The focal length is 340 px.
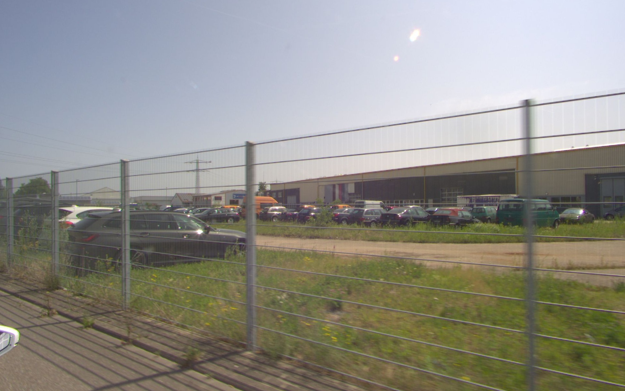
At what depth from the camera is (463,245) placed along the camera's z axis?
14678 millimetres

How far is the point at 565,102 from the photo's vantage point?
1.99 meters

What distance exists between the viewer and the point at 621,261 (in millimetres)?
10554

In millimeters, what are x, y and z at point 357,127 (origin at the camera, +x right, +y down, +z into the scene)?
(369, -528, 2742)

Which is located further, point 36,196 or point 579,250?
point 579,250

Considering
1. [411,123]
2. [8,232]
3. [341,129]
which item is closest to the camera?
[411,123]

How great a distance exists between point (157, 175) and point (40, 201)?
13.3 feet

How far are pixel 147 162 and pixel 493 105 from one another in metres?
4.07

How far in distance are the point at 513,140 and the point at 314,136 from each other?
153 centimetres

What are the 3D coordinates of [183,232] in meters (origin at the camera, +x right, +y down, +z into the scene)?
(-1.53, 0.42, 4.04)

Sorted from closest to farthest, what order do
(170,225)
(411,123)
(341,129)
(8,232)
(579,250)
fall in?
(411,123), (341,129), (170,225), (8,232), (579,250)

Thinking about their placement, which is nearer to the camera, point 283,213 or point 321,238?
point 321,238

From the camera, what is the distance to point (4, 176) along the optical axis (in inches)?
309

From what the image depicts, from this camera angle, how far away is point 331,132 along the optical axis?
2.99 meters

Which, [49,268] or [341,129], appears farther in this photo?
[49,268]

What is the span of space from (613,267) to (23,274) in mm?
14514

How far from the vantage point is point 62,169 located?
610 cm

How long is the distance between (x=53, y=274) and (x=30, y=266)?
1.23 m

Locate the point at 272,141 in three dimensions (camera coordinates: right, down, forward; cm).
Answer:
(-40, -51, 334)

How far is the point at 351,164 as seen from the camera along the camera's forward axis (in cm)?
278

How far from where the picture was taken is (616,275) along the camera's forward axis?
8.38 metres

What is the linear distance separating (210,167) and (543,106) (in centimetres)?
313

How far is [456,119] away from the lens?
7.73ft
